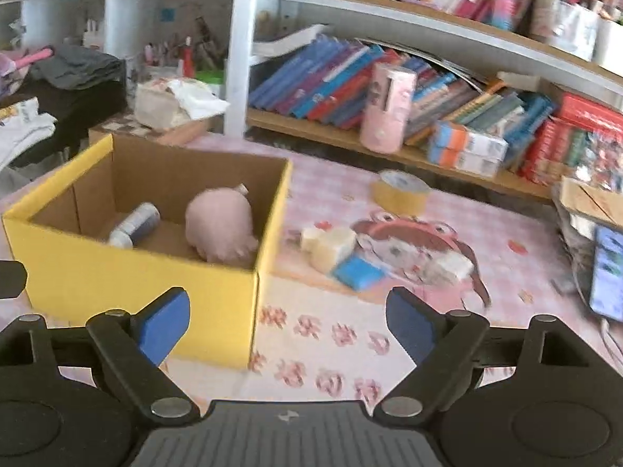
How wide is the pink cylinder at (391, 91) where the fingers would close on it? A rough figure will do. I'd say 8 cm.
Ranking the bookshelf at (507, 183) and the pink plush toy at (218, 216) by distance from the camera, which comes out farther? It's the bookshelf.
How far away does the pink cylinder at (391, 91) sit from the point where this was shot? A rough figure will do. Approximately 67 cm.
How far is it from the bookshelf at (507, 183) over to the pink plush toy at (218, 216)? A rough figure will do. Just about 60 cm.
